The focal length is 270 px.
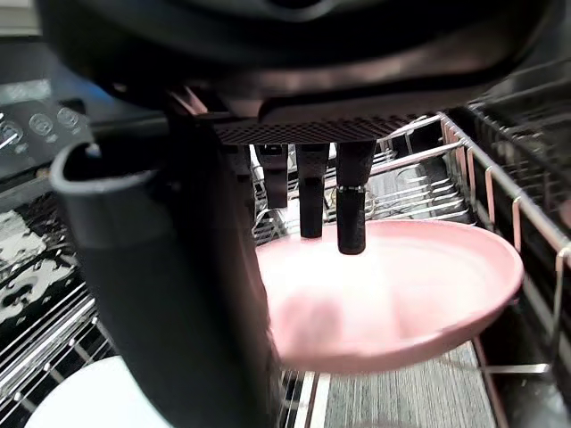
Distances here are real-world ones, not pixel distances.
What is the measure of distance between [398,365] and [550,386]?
0.476 ft

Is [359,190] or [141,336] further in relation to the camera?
[359,190]

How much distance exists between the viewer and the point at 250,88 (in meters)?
0.053

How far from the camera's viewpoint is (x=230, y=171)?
6.9cm

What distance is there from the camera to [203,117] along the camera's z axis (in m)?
0.061

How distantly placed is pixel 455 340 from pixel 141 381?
10.3 centimetres

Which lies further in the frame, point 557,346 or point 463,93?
point 557,346

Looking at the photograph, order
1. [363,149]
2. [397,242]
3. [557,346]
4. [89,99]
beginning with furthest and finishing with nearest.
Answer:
[397,242] → [557,346] → [363,149] → [89,99]

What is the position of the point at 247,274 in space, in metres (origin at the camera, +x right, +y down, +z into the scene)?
(-0.011, 0.015, 0.068)

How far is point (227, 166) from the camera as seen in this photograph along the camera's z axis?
0.069m

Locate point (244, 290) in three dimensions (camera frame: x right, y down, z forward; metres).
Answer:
(-0.011, 0.018, 0.067)

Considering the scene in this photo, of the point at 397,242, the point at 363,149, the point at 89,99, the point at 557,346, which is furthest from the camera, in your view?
the point at 397,242

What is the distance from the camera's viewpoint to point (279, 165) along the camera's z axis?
136 millimetres

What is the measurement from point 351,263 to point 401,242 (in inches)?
1.91

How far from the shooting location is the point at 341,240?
0.496 feet

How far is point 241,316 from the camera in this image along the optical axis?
0.066 metres

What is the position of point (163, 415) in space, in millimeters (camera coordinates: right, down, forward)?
(-31, 49, 66)

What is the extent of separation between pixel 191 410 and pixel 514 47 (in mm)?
105

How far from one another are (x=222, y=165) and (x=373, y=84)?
0.123 feet

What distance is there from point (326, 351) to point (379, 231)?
0.180 metres

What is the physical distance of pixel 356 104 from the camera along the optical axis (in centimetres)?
6.0

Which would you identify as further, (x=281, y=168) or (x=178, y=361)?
(x=281, y=168)

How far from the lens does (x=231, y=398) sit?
68 millimetres
